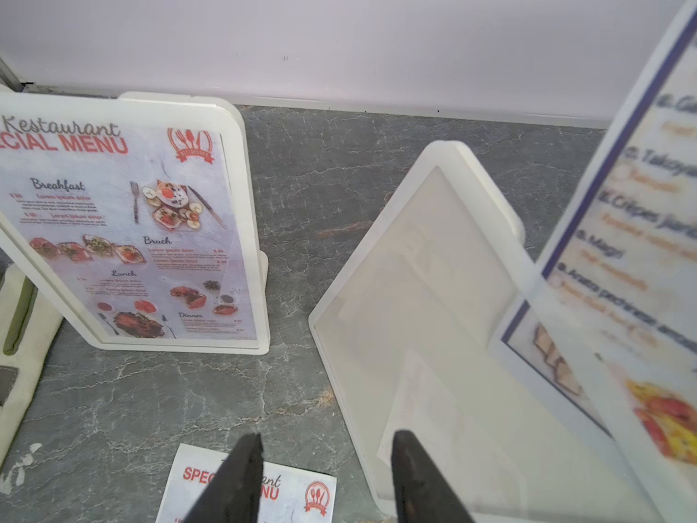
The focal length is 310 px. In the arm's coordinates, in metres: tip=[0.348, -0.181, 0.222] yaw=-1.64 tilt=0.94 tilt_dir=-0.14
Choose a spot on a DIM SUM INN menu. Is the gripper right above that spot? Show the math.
DIM SUM INN menu: at (652, 259)
Where the gripper would land: (300, 445)
Offset right in the image ≈ 0.100 m
Offset up in the image ≈ 0.049 m
Image right, in the arm's axes = (cos(yaw), sin(yaw)) = (cos(-1.64), sin(-1.64)) = (-0.069, -0.998)
Image up, in the arm's axes = (-sin(yaw), cos(yaw)) = (0.998, -0.069)
Move = offset right × image right + offset up × image up = 0.100 × (-0.069, -0.998) + 0.049 × (0.998, -0.069) = (0.042, -0.103) m
Target = tip + move = (0.348, -0.181) + (0.042, -0.103) = (0.390, -0.284) m
Distance to move = √(0.042² + (-0.103)²) = 0.111 m
Lined up (within 0.02 m)? 0.111 ≥ 0.02, so no
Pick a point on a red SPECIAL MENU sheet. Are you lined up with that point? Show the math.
Red SPECIAL MENU sheet: at (114, 195)
Where the gripper would land: (300, 445)
Offset right in the image ≈ -0.114 m
Offset up in the image ≈ 0.119 m
Image right, in the arm's axes = (cos(yaw), sin(yaw)) = (cos(-1.64), sin(-1.64)) = (-0.069, -0.998)
Image up, in the arm's axes = (-sin(yaw), cos(yaw)) = (0.998, -0.069)
Move = offset right × image right + offset up × image up = -0.114 × (-0.069, -0.998) + 0.119 × (0.998, -0.069) = (0.127, 0.106) m
Target = tip + move = (0.348, -0.181) + (0.127, 0.106) = (0.475, -0.075) m
Distance to move = √(0.127² + 0.106²) = 0.165 m
Lined up (within 0.02 m)? 0.165 ≥ 0.02, so no
